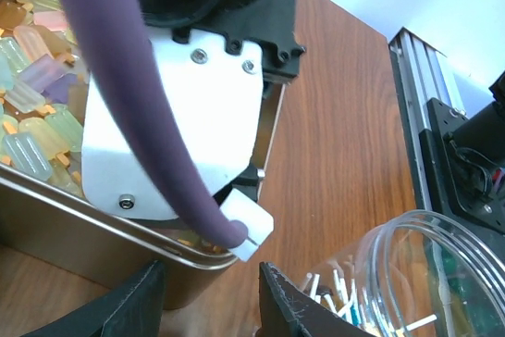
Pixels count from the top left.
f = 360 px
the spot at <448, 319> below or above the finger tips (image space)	below
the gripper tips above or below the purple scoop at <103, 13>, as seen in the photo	below
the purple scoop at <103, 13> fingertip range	0.12 m
